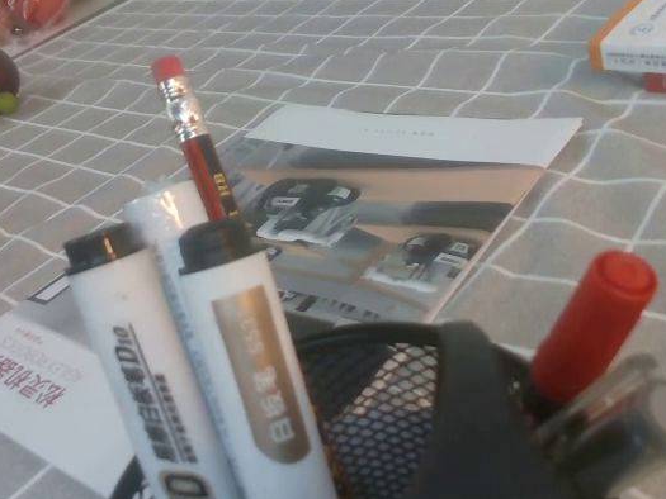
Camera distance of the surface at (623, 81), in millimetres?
That's 436 mm.
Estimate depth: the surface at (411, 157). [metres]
I'd estimate 0.422 m.
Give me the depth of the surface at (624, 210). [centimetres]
I'd say 34.0 cm.
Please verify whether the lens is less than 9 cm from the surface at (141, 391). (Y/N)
N
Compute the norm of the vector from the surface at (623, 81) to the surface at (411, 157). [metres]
roughly 0.127 m
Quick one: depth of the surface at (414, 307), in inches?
Roughly 12.4 in.
